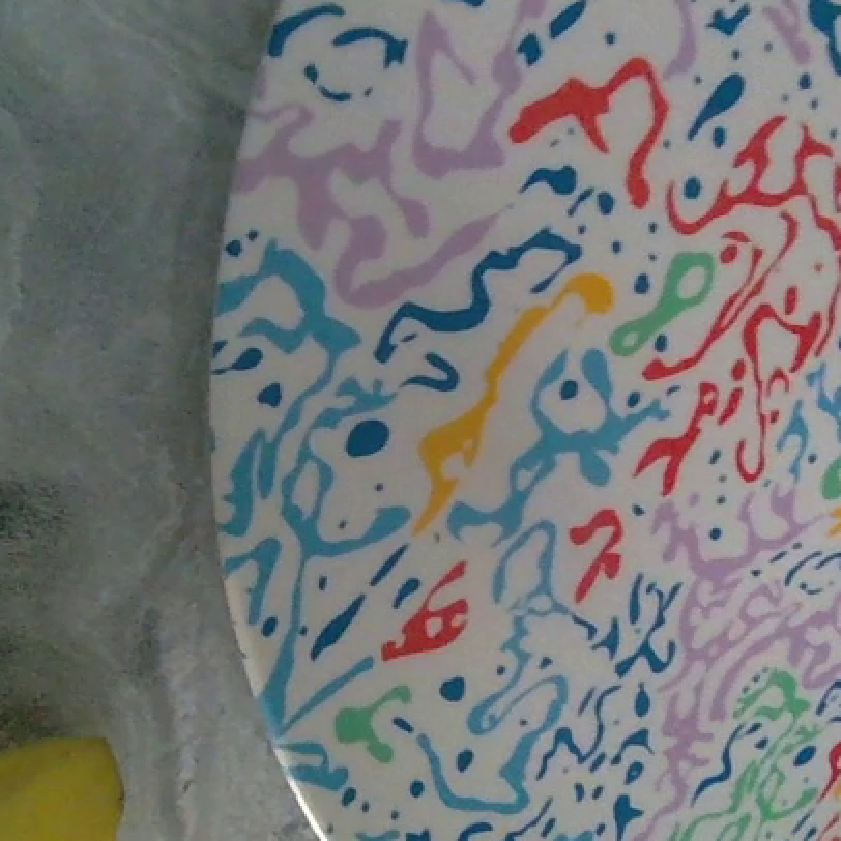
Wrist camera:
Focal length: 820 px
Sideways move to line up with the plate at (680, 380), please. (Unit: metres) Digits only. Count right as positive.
0.03
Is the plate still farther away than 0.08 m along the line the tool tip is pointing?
nope
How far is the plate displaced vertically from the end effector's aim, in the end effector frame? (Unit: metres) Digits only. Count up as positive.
0.03
